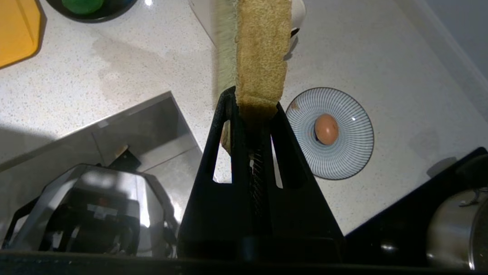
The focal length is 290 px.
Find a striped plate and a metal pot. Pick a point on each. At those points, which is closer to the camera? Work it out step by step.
Striped plate: at (338, 160), depth ≈ 57.0 cm
Metal pot: at (467, 241), depth ≈ 44.2 cm
Depths: 44.2 < 57.0
Answer: metal pot
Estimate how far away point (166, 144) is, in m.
1.42
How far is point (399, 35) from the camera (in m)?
0.68
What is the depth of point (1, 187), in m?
1.28
